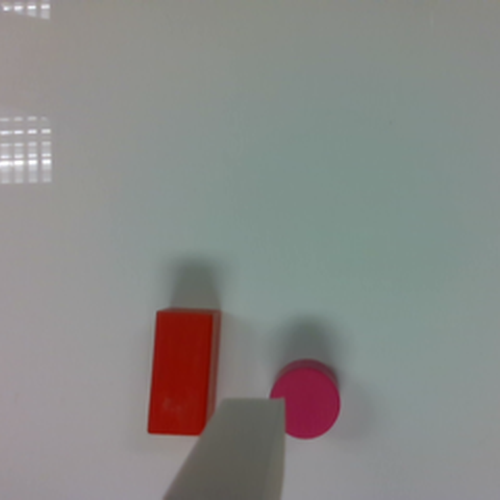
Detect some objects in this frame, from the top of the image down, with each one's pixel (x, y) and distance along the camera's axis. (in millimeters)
- red rectangular block: [186, 342], 312 mm
- pink cylinder: [309, 390], 311 mm

